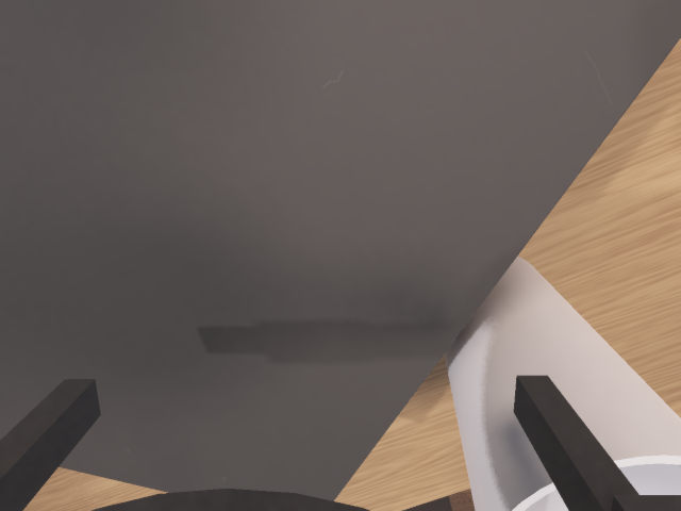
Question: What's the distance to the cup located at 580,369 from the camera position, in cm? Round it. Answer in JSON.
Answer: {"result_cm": 15}

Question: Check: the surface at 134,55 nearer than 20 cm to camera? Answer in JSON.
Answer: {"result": true}

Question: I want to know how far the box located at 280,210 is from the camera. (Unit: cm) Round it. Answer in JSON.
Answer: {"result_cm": 13}

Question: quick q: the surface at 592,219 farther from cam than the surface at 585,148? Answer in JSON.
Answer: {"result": true}

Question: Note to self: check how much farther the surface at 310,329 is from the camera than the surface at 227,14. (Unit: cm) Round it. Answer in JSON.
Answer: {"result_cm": 4}

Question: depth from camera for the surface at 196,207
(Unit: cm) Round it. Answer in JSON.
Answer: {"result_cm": 13}

